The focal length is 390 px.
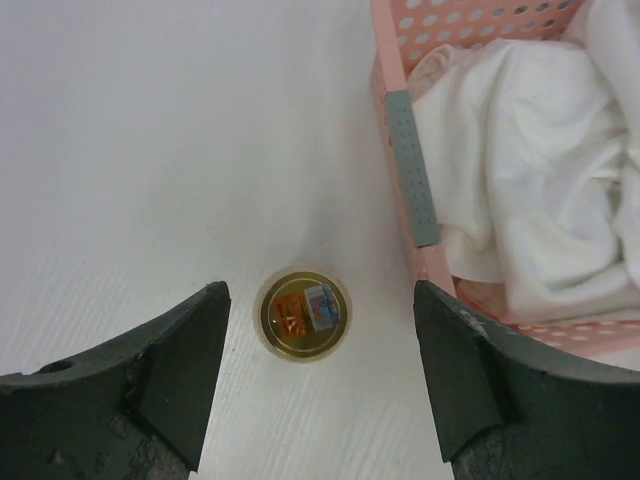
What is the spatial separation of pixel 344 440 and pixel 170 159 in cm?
21.6

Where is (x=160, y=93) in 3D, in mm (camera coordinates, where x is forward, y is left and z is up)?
(272, 116, 102)

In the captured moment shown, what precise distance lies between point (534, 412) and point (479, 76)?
19.8cm

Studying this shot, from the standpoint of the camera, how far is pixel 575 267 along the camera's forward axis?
8.07 inches

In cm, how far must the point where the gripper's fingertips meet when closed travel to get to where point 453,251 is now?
10.3

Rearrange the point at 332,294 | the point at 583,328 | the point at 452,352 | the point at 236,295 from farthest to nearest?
the point at 236,295 > the point at 583,328 > the point at 332,294 > the point at 452,352

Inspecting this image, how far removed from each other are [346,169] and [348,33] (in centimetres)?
10.6

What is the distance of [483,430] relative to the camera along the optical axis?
8.5 cm

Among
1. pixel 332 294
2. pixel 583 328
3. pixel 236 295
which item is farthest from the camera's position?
pixel 236 295

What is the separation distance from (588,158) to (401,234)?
116mm

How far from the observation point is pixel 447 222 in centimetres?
21.6

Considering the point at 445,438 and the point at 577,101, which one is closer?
the point at 445,438

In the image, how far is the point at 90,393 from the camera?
61mm

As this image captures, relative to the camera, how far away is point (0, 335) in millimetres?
240

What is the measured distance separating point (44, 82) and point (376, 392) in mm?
308

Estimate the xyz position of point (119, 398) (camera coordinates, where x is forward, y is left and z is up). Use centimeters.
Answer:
(6.9, 3.7, -2.8)

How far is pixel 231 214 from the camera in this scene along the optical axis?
0.261 m

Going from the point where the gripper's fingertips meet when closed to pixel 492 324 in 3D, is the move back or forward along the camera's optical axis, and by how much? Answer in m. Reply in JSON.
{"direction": "back", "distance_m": 0.049}

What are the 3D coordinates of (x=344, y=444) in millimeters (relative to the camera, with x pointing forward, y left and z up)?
(242, -11, -128)

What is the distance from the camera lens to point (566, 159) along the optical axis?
217 mm

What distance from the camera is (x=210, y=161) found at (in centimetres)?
26.6

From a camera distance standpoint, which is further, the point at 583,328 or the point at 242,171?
the point at 242,171

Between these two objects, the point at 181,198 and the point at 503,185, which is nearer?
the point at 503,185

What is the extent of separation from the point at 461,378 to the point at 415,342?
16.2cm

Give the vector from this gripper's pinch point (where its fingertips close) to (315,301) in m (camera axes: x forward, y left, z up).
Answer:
(0.017, 0.002, -0.007)

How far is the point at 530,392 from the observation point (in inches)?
2.58

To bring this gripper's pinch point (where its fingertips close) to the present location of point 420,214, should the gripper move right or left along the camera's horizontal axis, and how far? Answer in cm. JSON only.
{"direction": "right", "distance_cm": 4.7}
